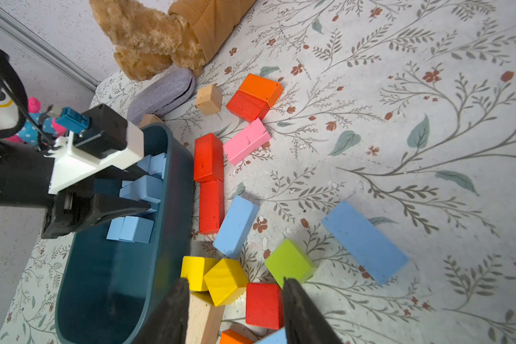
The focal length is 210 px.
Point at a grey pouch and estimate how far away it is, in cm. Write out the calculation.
Location: (162, 93)
Edge pixels: (151, 85), (171, 110)
Apparent span = √((171 − 151)² + (110 − 85)²) = 32 px
True span ≈ 6.0 cm
Depth = focal length × true span / apparent span = 210 × 6.0 / 32 = 39.4 cm
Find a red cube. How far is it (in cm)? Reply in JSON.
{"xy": [264, 305], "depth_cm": 17.6}
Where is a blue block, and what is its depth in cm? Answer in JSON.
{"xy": [140, 189], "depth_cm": 30.0}
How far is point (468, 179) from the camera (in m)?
0.165
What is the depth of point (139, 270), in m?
0.294
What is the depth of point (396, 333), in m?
0.154
